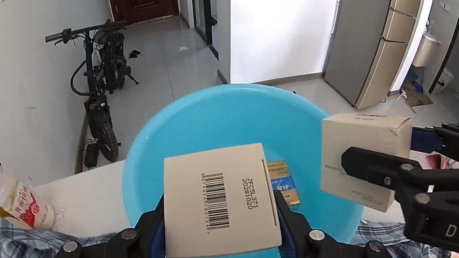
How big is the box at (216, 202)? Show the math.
Actual span ≈ 4.9 cm
Edges: (164, 210), (273, 194)
Span in the image = √((273 − 164)² + (210 − 194)²) = 110 px
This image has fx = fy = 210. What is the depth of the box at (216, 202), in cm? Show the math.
Distance = focal length × actual span / span in the image = 210 × 4.9 / 110 = 9.4 cm
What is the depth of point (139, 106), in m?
1.64
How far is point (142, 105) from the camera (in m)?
1.66
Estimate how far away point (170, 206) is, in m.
0.09
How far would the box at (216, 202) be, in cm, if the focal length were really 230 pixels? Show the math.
Distance = focal length × actual span / span in the image = 230 × 4.9 / 110 = 10.2 cm
